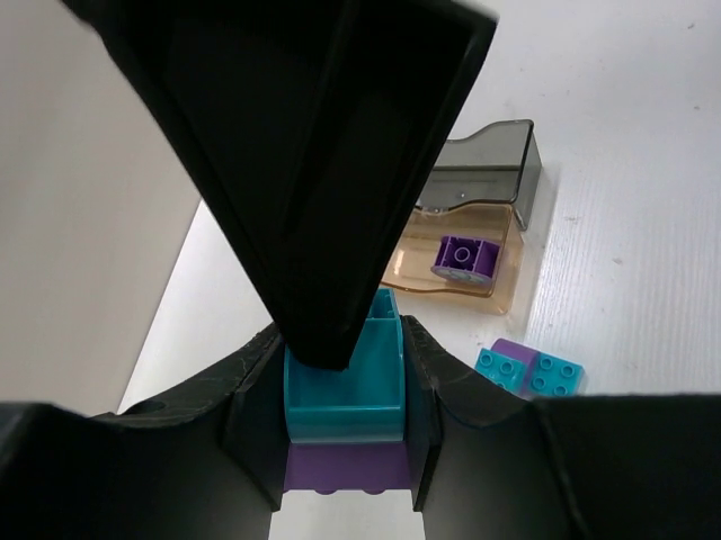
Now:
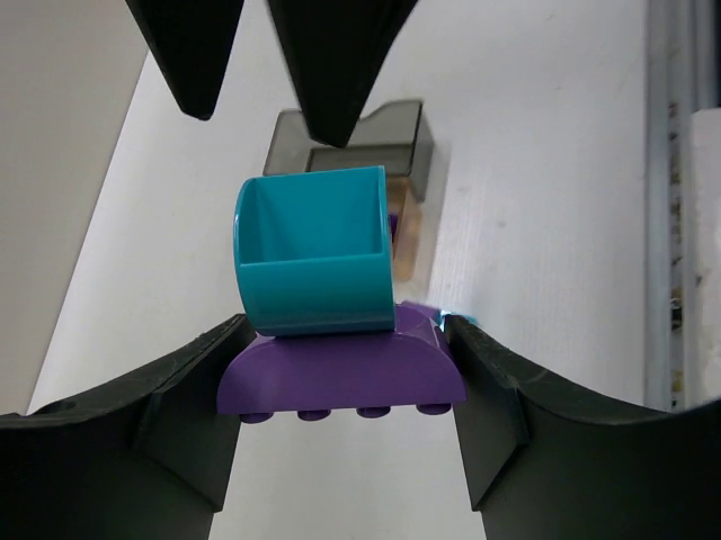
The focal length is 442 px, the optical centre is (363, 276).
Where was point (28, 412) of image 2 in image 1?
[119, 410]
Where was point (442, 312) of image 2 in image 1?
[541, 355]
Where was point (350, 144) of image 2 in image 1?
[448, 165]
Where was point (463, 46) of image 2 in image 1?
[580, 62]
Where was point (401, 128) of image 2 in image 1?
[507, 150]
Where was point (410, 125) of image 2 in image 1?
[518, 147]
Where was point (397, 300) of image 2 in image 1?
[490, 336]
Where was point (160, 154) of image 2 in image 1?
hidden
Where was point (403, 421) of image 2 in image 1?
hidden
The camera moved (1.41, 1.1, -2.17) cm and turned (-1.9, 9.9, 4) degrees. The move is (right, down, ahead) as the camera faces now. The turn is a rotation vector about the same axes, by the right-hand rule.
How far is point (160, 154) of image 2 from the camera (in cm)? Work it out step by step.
Same point in image 1: hidden, so can't triangulate
Depth by eye ≈ 62.3 cm
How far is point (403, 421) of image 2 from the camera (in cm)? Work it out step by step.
Same point in image 1: hidden, so can't triangulate
Depth by eye ≈ 38.9 cm
